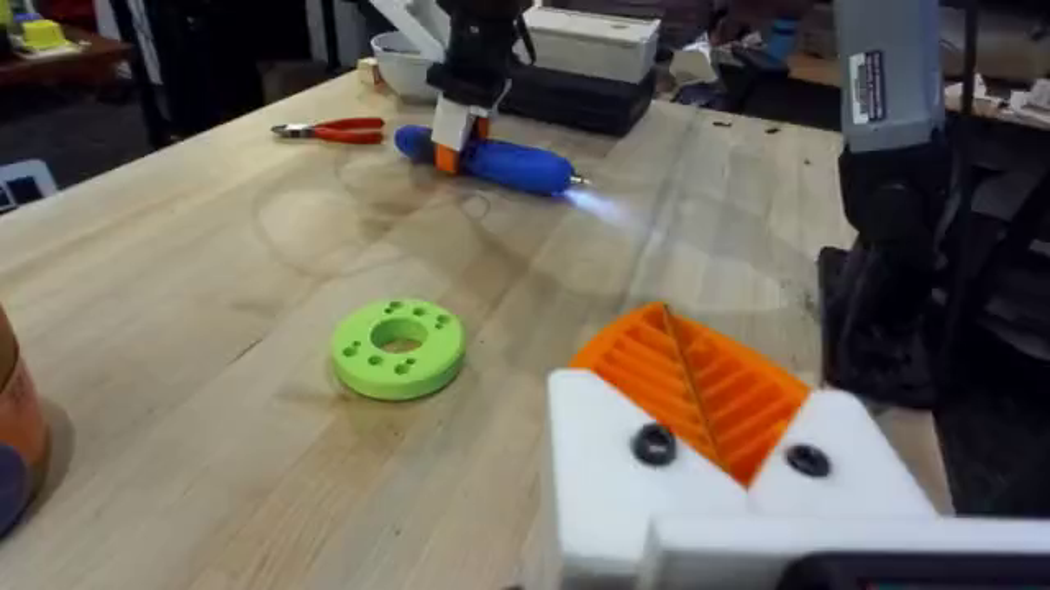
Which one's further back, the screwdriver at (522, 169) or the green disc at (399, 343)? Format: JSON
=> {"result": "screwdriver"}
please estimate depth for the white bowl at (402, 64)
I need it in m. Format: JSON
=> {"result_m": 0.796}
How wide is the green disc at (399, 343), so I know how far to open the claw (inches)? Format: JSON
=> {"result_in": 3.3}
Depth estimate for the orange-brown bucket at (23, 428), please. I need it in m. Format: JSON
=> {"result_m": 0.291}
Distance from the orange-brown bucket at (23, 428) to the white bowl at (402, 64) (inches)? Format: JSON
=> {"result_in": 25.1}
